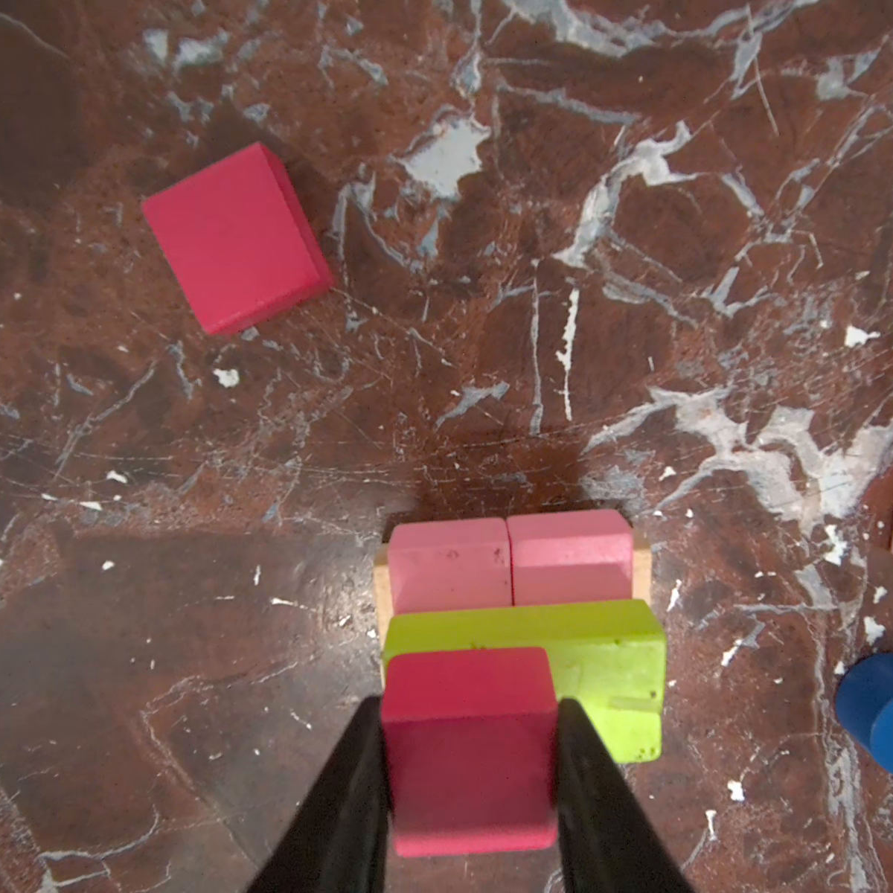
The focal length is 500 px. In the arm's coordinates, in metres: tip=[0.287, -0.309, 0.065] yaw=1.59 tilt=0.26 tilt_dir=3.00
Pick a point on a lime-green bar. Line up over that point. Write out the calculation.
Lime-green bar: at (602, 640)
Going straight down, the gripper lands at: (473, 735)
Error right in the image ≈ 0.027 m
Error up in the image ≈ 0.010 m
Image right, in the arm's axes = (cos(yaw), sin(yaw)) = (cos(1.59), sin(1.59)) = (-0.019, 1.000)
Image up, in the arm's axes = (-sin(yaw), cos(yaw)) = (-1.000, -0.019)
Move = error right × image right + error up × image up = 0.027 × (-0.019, 1.000) + 0.010 × (-1.000, -0.019) = (-0.011, 0.027) m
New position = tip + move = (0.287, -0.309) + (-0.011, 0.027) = (0.276, -0.282) m
Length of the move = √((-0.011)² + 0.027²) = 0.029 m
Already lined up (within 0.02 m)? 0.029 ≥ 0.02, so no
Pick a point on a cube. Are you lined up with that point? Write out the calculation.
Cube: at (235, 237)
Going straight down, the gripper lands at: (473, 735)
Error right in the image ≈ -0.052 m
Error up in the image ≈ 0.090 m
Image right, in the arm's axes = (cos(yaw), sin(yaw)) = (cos(1.59), sin(1.59)) = (-0.019, 1.000)
Image up, in the arm's axes = (-sin(yaw), cos(yaw)) = (-1.000, -0.019)
Move = error right × image right + error up × image up = -0.052 × (-0.019, 1.000) + 0.090 × (-1.000, -0.019) = (-0.089, -0.054) m
New position = tip + move = (0.287, -0.309) + (-0.089, -0.054) = (0.198, -0.363) m
Length of the move = √((-0.089)² + (-0.054)²) = 0.104 m
Lined up (within 0.02 m)? 0.104 ≥ 0.02, so no
